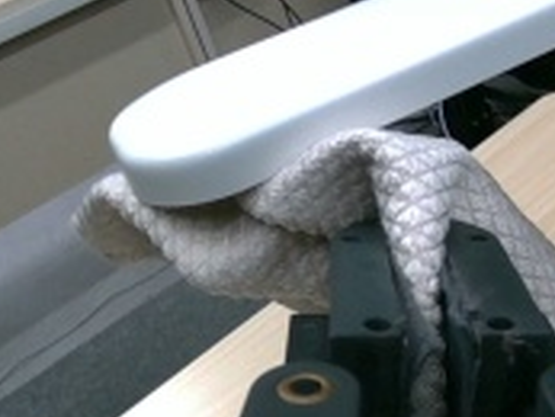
- dist the surface at [421, 94] to the cloth @ [315, 203] (cm): 2.4
- the surface at [441, 322] z distance from camera (cm): 9.0
- farther one between the cloth @ [315, 203] and the surface at [65, 370]: surface at [65, 370]
- how much farther the surface at [287, 8] is than the surface at [421, 94] (cm): 163.3
- the surface at [168, 290] rearward offset from the surface at [299, 91] (cm): 166.0
- depth to the surface at [107, 65] (cm): 159.5
- distance the surface at [287, 8] to the surface at [441, 322] (cm): 172.7
